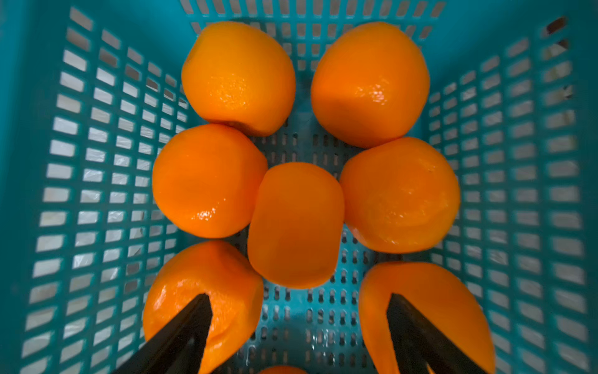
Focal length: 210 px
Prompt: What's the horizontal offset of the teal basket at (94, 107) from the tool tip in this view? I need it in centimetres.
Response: left: 11

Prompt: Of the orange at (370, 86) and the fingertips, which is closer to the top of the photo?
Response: the orange at (370, 86)

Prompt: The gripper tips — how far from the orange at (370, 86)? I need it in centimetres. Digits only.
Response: 11

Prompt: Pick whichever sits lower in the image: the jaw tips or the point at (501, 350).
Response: the point at (501, 350)

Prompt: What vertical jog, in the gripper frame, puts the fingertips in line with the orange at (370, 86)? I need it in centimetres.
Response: up: 8

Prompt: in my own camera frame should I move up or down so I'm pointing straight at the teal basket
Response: up

